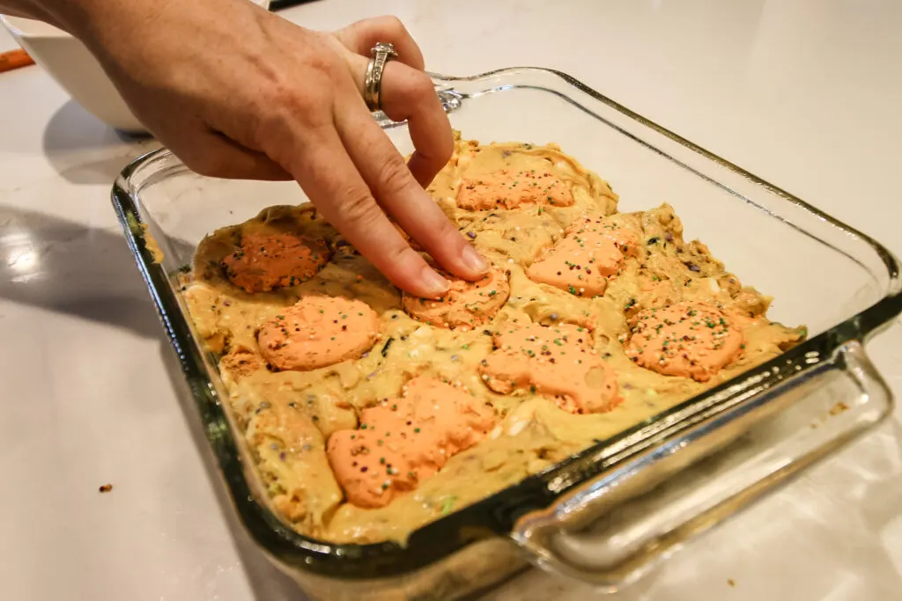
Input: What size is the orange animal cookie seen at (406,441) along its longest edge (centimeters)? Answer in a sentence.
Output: I make the orange animal cookie seen at (406,441) about 4.7 centimeters.
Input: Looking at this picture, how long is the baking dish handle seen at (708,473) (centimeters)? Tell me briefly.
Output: Best guess, 10.7 centimeters.
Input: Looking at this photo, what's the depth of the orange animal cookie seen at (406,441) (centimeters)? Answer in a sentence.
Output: It's 23.4 centimeters away.
